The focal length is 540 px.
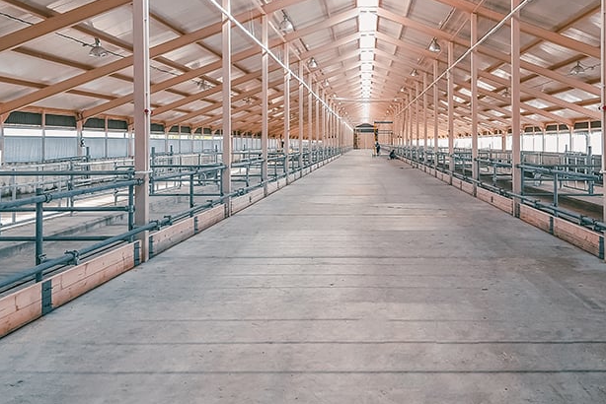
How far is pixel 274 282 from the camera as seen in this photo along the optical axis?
232 inches

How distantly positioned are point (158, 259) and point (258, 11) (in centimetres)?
1195

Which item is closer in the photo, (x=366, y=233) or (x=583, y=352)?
(x=583, y=352)

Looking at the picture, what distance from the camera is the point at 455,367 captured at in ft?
11.5

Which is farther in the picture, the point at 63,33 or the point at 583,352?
the point at 63,33

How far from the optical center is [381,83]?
1688 inches

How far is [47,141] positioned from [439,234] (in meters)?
22.6

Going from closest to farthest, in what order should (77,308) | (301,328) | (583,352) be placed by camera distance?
1. (583,352)
2. (301,328)
3. (77,308)

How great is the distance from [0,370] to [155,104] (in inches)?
1130

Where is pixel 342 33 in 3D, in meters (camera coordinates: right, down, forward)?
(2.00, -8.22, 25.95)

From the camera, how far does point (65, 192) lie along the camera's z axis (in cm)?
560

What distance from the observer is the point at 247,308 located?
16.3ft

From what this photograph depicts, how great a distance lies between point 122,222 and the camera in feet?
42.9

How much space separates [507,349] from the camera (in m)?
3.77

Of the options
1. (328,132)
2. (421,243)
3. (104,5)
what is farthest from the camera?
(328,132)

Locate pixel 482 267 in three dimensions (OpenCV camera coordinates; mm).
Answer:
(2149, 782, 6300)

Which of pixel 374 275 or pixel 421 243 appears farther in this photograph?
pixel 421 243

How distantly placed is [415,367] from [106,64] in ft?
66.1

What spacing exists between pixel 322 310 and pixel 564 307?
2168 mm

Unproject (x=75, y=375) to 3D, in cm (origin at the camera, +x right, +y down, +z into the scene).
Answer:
(-143, 110, 362)

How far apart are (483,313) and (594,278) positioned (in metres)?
2.02

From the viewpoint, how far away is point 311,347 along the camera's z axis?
155 inches

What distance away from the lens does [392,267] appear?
6405mm
